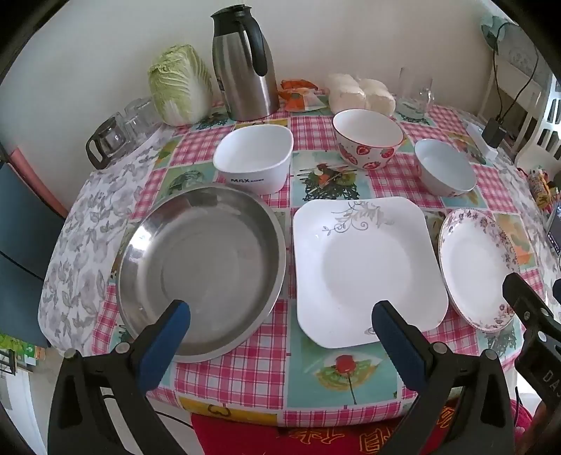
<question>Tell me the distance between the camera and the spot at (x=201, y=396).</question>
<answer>6.9 inches</answer>
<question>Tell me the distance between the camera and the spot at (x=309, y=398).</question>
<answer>6.6 inches</answer>
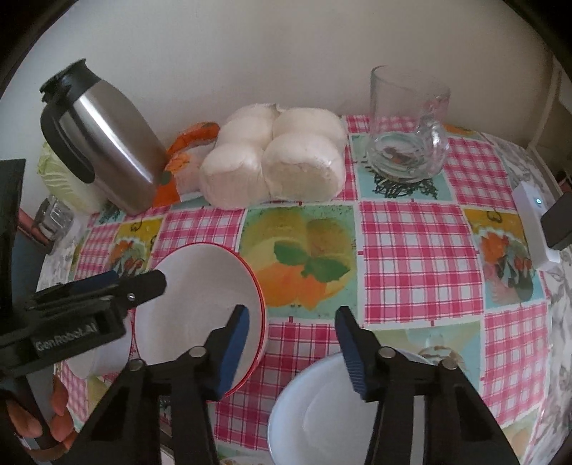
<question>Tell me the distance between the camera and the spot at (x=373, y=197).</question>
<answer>8.5 inches</answer>
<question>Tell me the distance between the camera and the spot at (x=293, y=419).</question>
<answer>4.2 inches</answer>
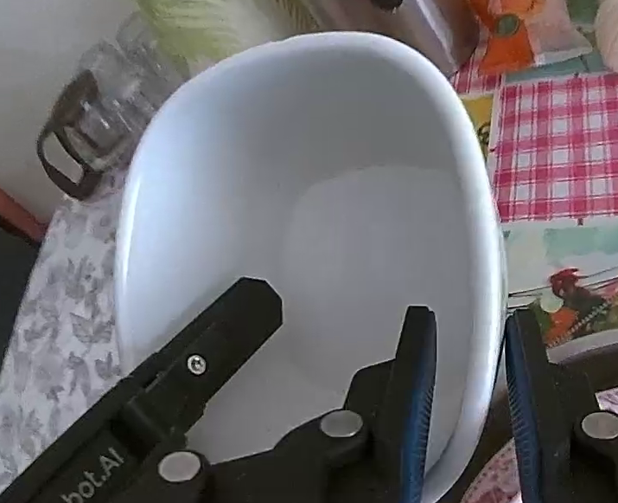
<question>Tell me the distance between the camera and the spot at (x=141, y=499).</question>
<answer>2.8 inches</answer>
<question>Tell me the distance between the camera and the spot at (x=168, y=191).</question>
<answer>6.1 inches</answer>
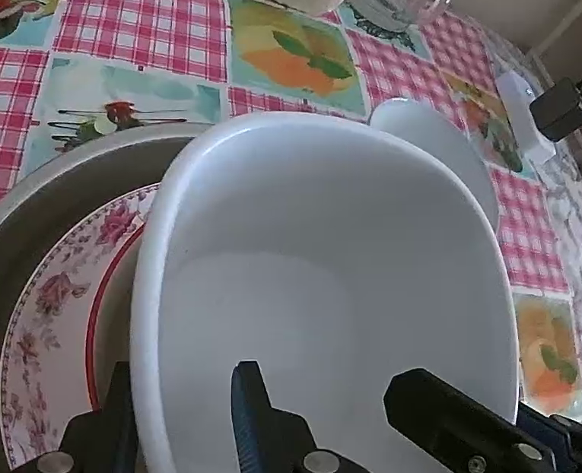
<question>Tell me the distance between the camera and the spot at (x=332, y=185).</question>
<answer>5.4 inches</answer>
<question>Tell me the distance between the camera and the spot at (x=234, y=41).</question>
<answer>13.1 inches</answer>
